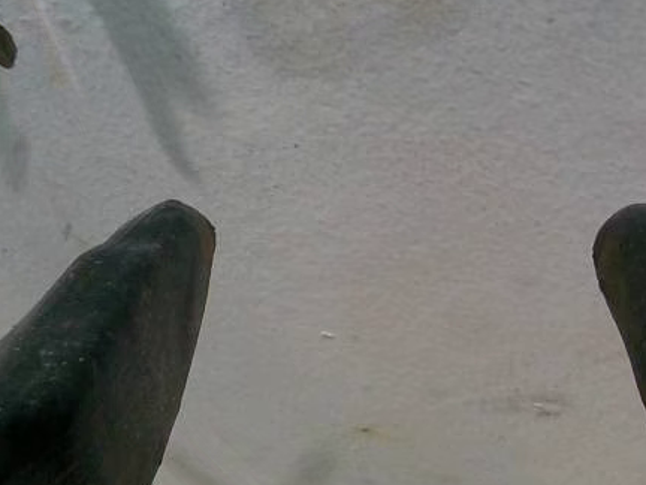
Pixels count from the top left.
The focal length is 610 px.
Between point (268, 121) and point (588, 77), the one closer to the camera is point (588, 77).
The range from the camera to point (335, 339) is twenty-three centimetres.
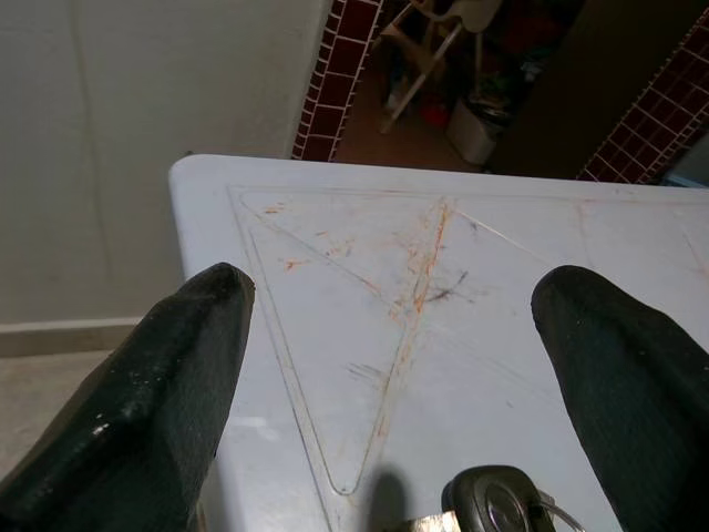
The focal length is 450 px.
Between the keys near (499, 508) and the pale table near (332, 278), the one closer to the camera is the keys.
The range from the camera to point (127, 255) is seventy-six centimetres.
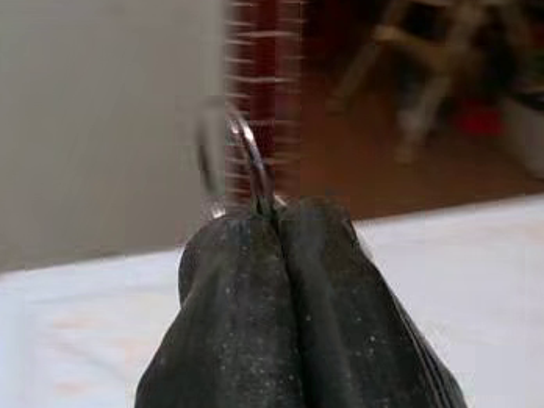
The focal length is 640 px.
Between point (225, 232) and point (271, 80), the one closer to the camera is point (225, 232).
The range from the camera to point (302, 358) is seven centimetres.
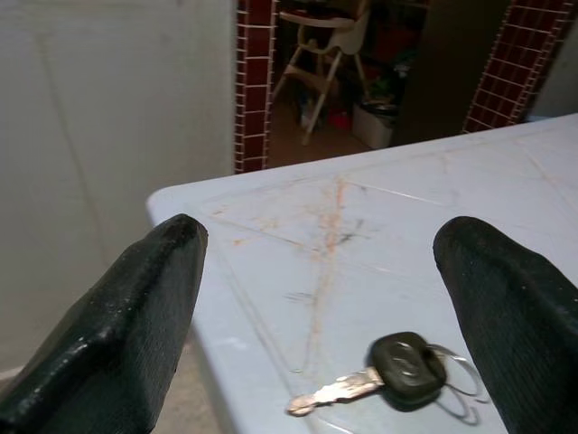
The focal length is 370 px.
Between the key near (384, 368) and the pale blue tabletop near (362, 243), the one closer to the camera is the key.
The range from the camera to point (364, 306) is twenty-two centimetres.
